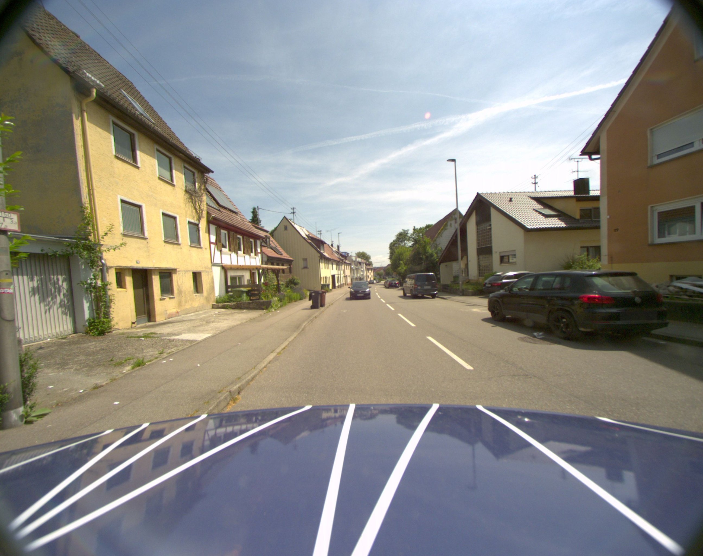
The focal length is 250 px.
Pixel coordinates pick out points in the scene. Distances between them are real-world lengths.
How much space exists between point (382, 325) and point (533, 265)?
1400cm

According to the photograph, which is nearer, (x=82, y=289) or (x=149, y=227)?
(x=82, y=289)

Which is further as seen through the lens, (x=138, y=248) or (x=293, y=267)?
(x=293, y=267)

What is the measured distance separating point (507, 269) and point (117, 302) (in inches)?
861

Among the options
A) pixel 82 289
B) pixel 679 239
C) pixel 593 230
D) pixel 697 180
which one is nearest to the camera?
pixel 82 289

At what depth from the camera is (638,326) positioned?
190 inches

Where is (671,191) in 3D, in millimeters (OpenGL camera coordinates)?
(10893, 3051, -8432)

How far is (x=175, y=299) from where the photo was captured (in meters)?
9.96

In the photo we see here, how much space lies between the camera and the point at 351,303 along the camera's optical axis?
17.3 m

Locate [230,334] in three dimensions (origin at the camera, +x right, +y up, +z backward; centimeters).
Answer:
(-371, -164, -750)

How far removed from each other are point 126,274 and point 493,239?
22.3 meters

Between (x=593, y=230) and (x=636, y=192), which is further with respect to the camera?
(x=593, y=230)

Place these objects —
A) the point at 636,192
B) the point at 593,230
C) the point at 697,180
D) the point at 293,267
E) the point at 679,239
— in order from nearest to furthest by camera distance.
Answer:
the point at 697,180, the point at 679,239, the point at 636,192, the point at 593,230, the point at 293,267

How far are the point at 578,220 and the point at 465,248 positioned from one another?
34.9 feet

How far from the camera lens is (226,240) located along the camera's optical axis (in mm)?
14567

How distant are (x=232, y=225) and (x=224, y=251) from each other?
1.87m

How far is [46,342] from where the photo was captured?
5.98m

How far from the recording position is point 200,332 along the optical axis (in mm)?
7800

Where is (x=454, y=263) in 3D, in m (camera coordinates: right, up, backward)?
(14.66, 2.47, -35.73)

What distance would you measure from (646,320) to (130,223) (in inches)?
573

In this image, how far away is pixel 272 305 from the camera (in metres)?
12.3

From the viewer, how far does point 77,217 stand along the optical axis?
22.0 feet

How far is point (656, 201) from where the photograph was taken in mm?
8842
